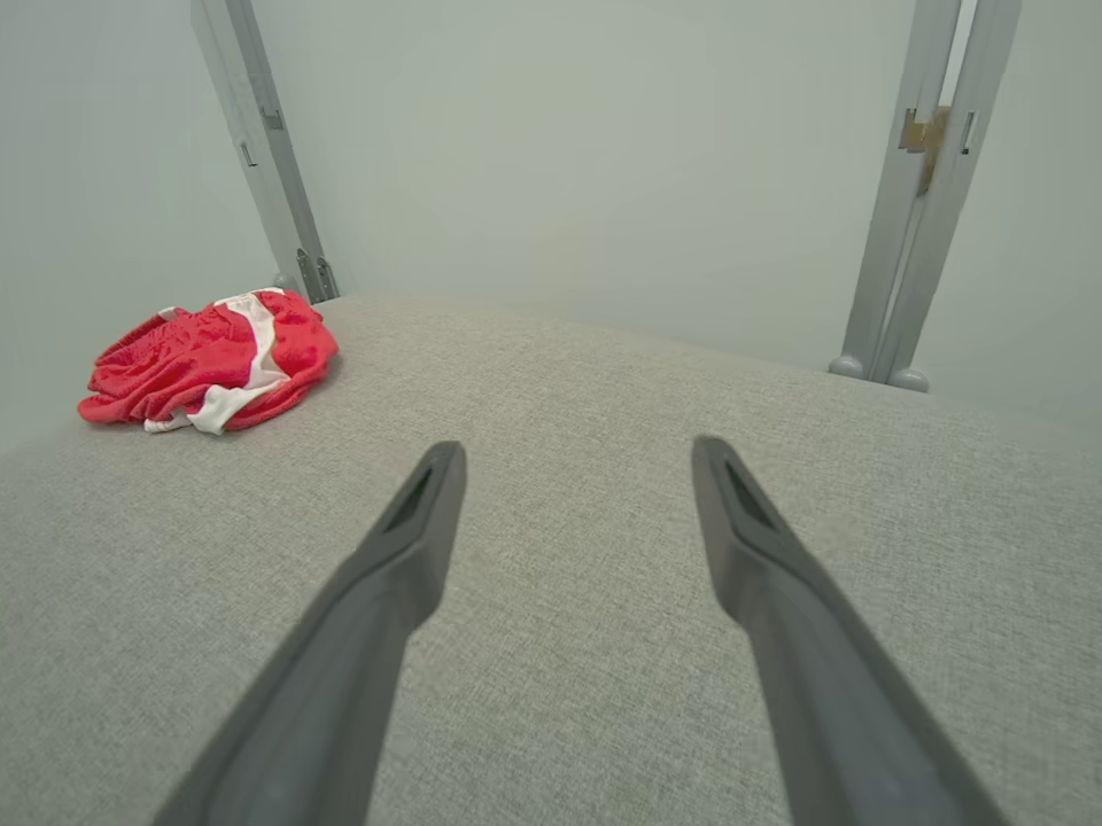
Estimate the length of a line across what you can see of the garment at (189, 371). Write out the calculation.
Physical size ≈ 18.6 cm
Edge pixels: (91, 391), (335, 342)
Apparent size = √((335 − 91)² + (391 − 342)²) = 249 px
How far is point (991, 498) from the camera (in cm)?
27.5
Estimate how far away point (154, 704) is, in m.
0.23
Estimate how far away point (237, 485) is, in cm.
32.9
